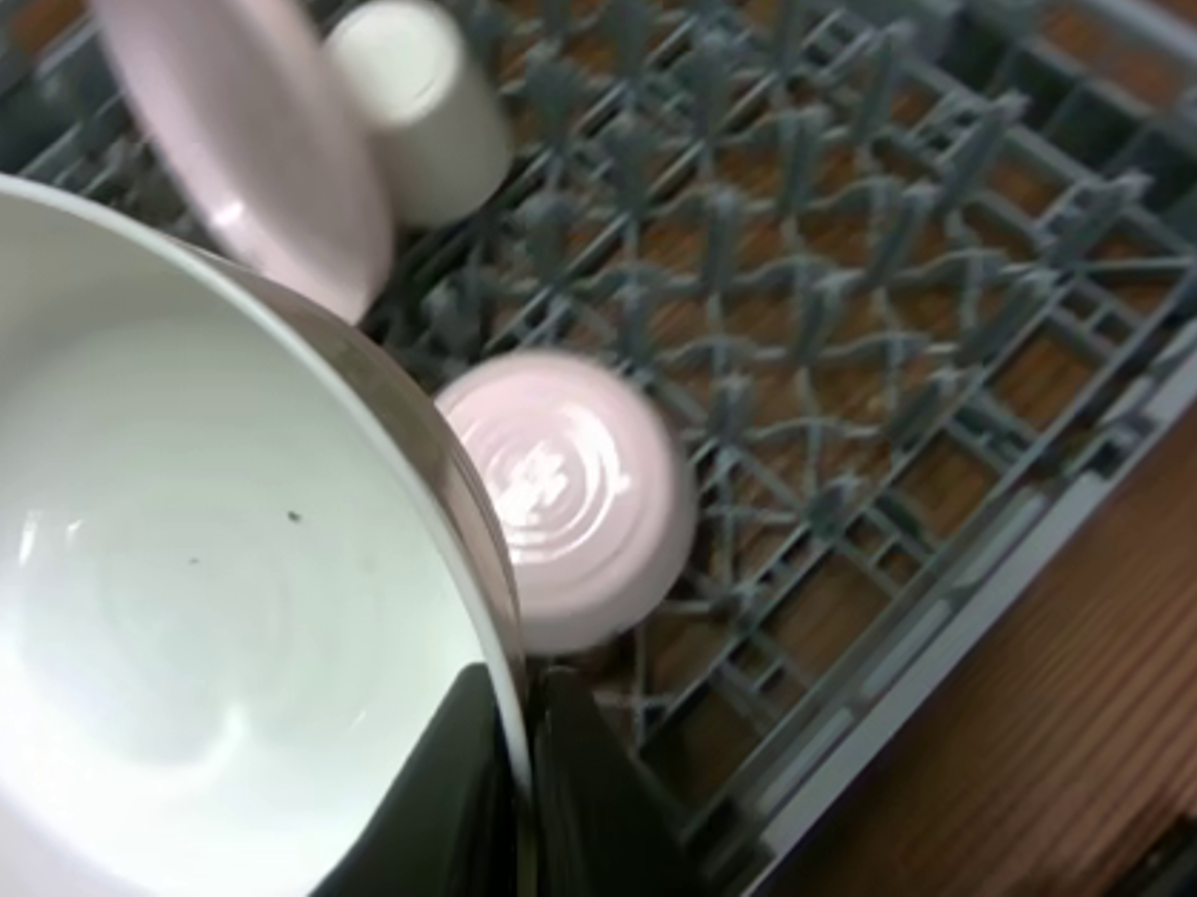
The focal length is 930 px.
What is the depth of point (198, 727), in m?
0.137
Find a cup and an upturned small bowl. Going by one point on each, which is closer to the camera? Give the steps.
Cup: at (418, 104), depth ≈ 36.7 cm
Upturned small bowl: at (569, 498), depth ≈ 33.1 cm
Comparison: 33.1 < 36.7
Answer: upturned small bowl
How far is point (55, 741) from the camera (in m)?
0.134
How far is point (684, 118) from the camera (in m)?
0.469
